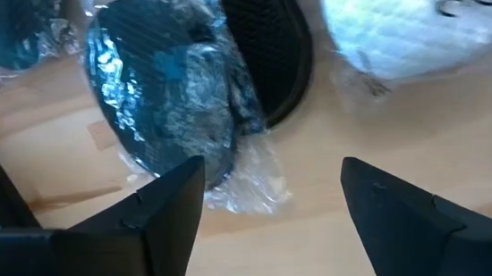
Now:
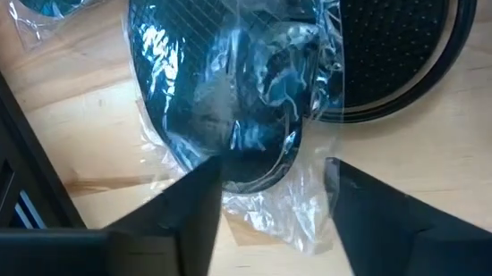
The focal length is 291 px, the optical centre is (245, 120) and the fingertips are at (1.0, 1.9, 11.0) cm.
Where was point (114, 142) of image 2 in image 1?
[72, 163]
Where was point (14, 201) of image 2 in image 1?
out of view
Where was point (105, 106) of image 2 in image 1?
[61, 133]
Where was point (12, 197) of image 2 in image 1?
out of view
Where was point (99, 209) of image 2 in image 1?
[60, 221]
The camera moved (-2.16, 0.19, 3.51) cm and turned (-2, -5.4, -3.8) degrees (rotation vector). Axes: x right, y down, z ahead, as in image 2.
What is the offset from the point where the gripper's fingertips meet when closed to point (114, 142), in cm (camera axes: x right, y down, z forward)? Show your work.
In image 1: (72, 163)
Lens distortion: small
With the camera's turn undone = (72, 163) rotated by (2, 5.4, 3.8) degrees = (106, 141)
Disparity in x = 106 - 114 = -8 px, too small to triangulate
Depth by eye ≈ 14.9 cm
Right of the camera = (x - centre x) * depth / focal length = (114 - 245) * 14.9 / 291 = -6.7 cm
Down from the camera = (y - centre y) * depth / focal length = (142 - 120) * 14.9 / 291 = 1.1 cm
From the fingertips = (right, down, depth) - fingertips = (-6.7, 1.1, 14.9) - (1.0, 1.9, 11.0) = (-7.7, -0.8, 3.9) cm
Between the fingers? no
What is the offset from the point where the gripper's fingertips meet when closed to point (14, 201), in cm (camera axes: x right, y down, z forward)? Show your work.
In image 1: out of view, so can't triangulate
Depth by eye ≈ 15.7 cm
Right of the camera ≈ -12.6 cm
Down from the camera ≈ 4.5 cm
From the fingertips = (right, down, depth) - fingertips = (-12.6, 4.5, 15.7) - (1.0, 1.9, 11.0) = (-13.6, 2.6, 4.7) cm
Between the fingers? no
